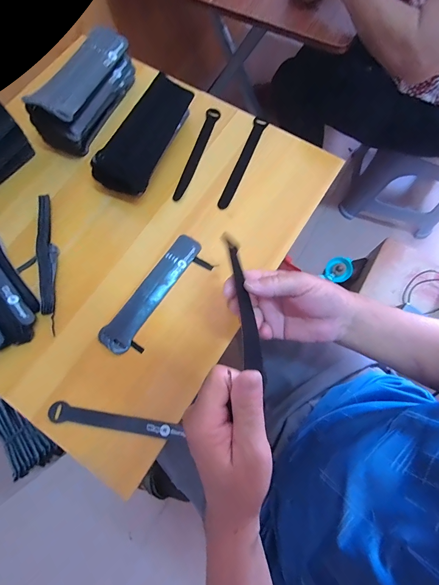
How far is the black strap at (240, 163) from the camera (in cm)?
51.0
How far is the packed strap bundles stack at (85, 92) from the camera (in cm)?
49.8
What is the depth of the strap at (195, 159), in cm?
51.2
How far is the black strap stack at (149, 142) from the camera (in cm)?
48.4
